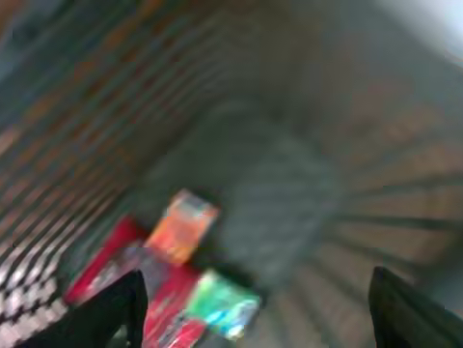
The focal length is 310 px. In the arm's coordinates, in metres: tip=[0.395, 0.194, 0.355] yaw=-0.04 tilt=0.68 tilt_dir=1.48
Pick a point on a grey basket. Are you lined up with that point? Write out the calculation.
Grey basket: at (385, 193)
Going straight down, the gripper lands at: (250, 255)
Error right in the picture ~ 0.192 m
Error up in the picture ~ 0.088 m
Picture right, in the arm's axes = (cos(yaw), sin(yaw)) = (cos(-0.04), sin(-0.04)) = (0.999, -0.040)
Picture up, in the arm's axes = (-sin(yaw), cos(yaw)) = (0.040, 0.999)
Move = error right * picture right + error up * picture up = 0.192 * (0.999, -0.040) + 0.088 * (0.040, 0.999) = (0.195, 0.080) m
Target = tip + move = (0.395, 0.194) + (0.195, 0.080) = (0.590, 0.274) m
Length of the move = sqrt(0.195**2 + 0.080**2) = 0.211 m
Lined up (within 0.02 m)? 0.211 >= 0.02, so no
